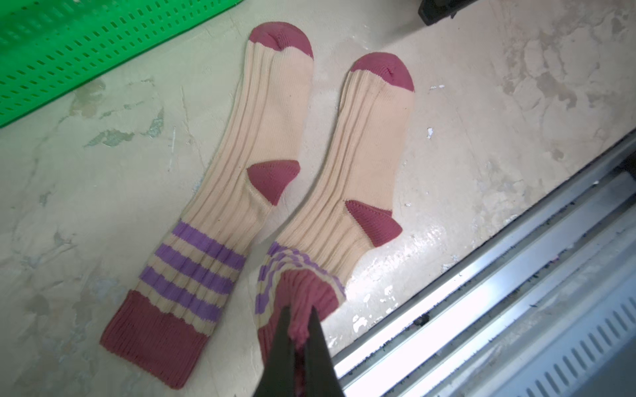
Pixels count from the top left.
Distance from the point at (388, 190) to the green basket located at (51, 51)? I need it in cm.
About 29.7 cm
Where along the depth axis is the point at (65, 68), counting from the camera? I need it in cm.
About 18.8 cm
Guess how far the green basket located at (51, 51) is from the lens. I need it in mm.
About 173 mm
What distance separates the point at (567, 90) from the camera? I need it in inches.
About 9.6 in
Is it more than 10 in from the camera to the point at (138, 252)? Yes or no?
No
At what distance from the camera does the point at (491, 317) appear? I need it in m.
About 0.200 m
